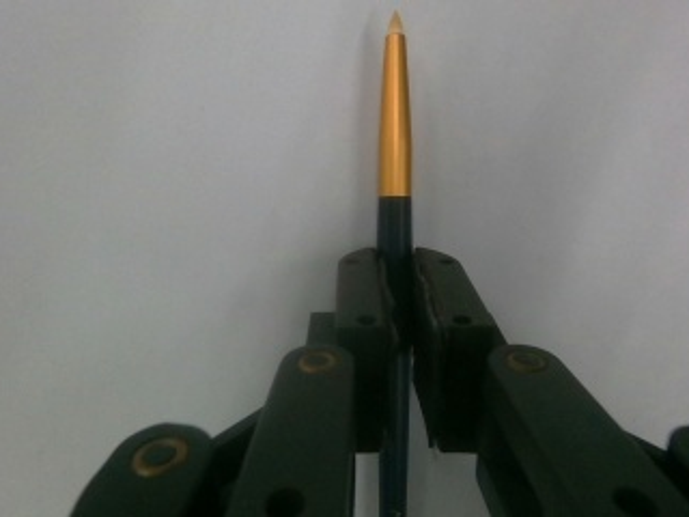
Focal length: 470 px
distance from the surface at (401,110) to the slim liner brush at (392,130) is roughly 0.5 cm
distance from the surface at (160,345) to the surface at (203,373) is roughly 1.1 cm
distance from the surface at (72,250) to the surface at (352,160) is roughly 6.5 cm
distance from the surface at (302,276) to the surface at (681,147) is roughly 10.2 cm
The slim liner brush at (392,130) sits 10.1 cm from the camera.
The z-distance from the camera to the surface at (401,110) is 10.1 cm.
